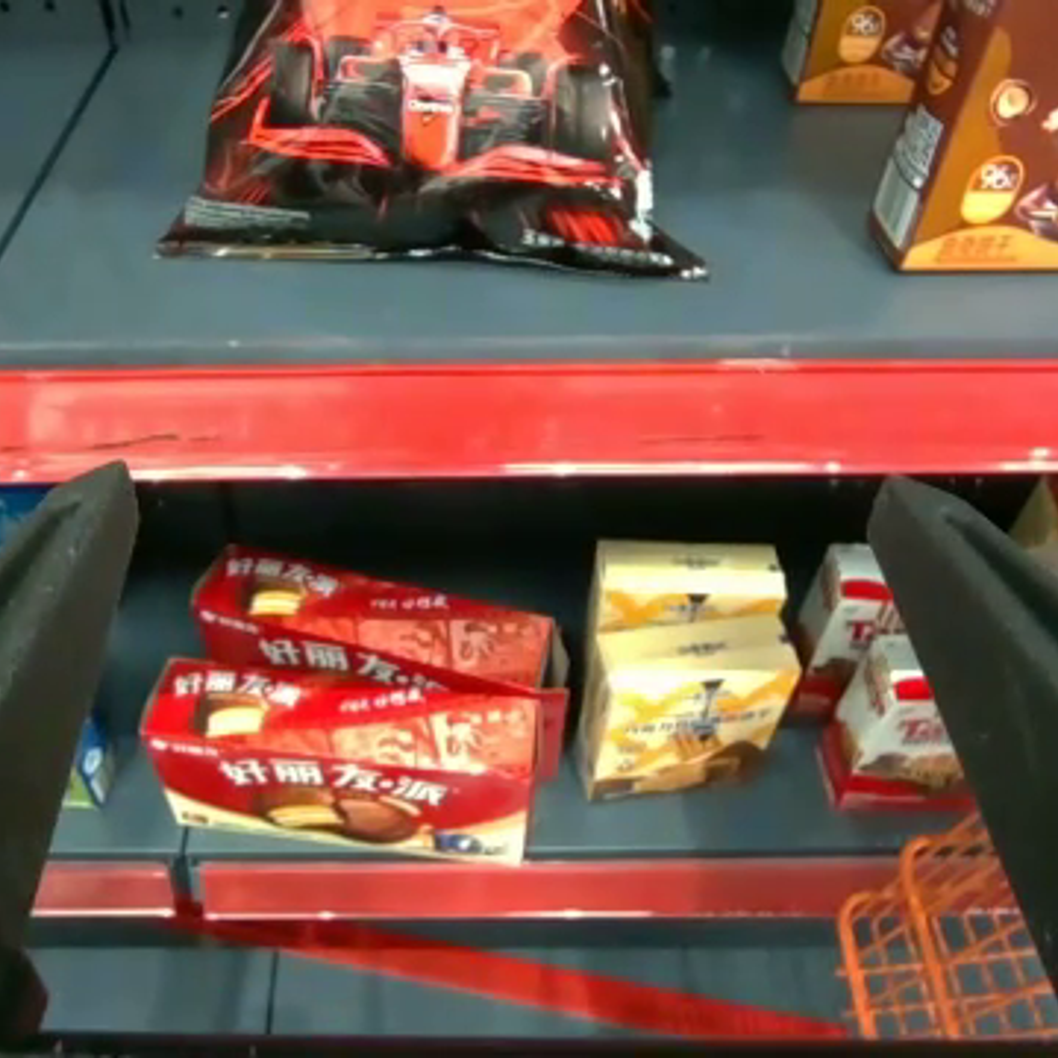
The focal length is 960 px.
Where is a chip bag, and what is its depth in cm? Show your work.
Location: (430, 127)
Endpoints: (210, 118), (647, 138)
Span in the image = sqrt((647 - 210)**2 + (138 - 118)**2) = 437 px
Physical span ~ 16.7 cm
Depth = focal length * physical span / span in the image = 960 * 16.7 / 437 = 36.7 cm
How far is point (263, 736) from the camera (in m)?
0.601
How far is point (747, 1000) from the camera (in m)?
0.763
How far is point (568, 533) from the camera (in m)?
0.795
